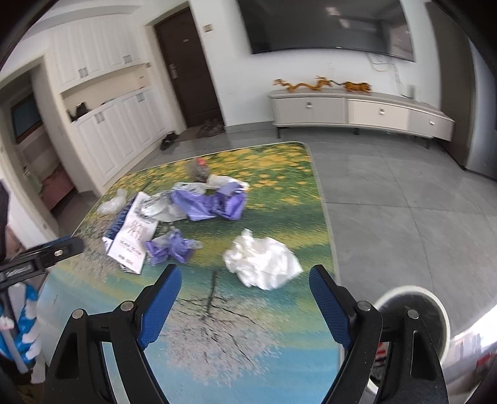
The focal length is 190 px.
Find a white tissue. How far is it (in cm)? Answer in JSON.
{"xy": [264, 264], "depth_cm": 17.7}
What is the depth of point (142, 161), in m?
2.136
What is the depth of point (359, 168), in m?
1.053
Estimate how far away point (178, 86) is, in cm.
223.5
